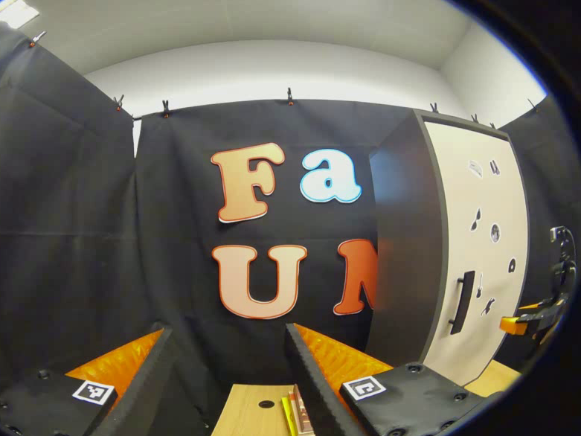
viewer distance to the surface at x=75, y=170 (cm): 45.5
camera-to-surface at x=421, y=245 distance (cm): 48.0
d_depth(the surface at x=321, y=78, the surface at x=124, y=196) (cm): 53.1
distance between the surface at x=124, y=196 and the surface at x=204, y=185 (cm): 31.8
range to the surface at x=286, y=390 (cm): 72.6
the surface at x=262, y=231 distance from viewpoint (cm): 86.3
